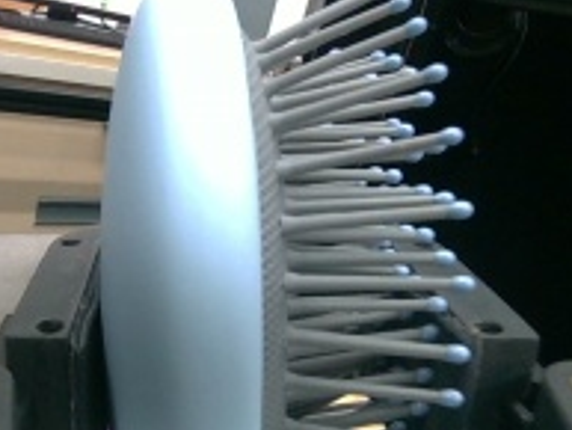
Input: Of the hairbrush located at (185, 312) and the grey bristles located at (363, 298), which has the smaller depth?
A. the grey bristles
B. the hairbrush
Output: B. the hairbrush
